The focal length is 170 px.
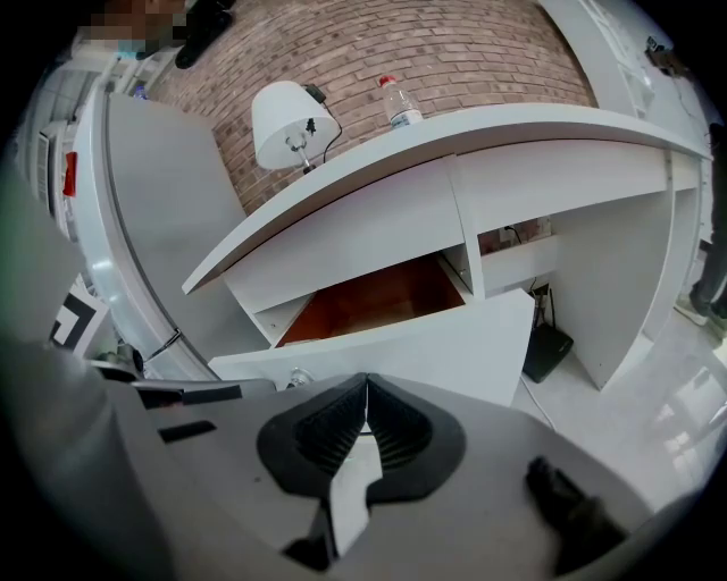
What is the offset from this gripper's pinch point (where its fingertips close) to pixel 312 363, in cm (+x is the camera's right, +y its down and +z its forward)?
(-3.3, 0.4, 1.2)

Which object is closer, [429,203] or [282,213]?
[282,213]

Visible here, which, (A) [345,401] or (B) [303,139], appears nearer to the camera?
(A) [345,401]

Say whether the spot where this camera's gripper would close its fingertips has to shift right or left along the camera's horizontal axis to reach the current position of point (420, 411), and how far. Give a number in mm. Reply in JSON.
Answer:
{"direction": "right", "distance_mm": 28}

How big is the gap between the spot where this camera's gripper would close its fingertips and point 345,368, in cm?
1.0

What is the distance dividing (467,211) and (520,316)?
10.0 centimetres

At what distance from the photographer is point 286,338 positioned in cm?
27.4

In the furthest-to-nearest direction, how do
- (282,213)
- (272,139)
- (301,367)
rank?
(272,139), (301,367), (282,213)

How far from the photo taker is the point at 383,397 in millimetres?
84

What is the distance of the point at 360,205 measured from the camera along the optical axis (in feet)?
0.477

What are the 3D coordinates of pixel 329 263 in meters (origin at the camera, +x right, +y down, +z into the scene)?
(-0.039, -0.025, 0.179)

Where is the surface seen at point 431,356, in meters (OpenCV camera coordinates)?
(0.039, 0.043, 0.098)

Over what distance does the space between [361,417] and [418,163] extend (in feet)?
0.634

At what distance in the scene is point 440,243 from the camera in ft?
0.497

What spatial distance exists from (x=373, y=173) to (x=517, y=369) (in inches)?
6.60

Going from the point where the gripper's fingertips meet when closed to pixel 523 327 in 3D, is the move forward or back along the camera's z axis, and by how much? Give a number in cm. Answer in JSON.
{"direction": "back", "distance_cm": 2.5}

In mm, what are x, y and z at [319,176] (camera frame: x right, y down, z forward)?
(-27, -63, 86)

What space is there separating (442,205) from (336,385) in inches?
6.25

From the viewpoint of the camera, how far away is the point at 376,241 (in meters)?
0.160

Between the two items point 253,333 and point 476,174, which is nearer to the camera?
point 476,174

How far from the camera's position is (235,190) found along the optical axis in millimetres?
637

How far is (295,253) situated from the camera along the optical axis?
0.178 metres

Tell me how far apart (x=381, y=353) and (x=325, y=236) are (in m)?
0.121

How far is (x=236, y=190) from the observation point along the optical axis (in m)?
0.638

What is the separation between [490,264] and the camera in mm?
537

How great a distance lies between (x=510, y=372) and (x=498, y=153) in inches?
7.14

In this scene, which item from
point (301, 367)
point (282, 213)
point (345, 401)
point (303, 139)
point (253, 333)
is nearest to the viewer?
point (345, 401)
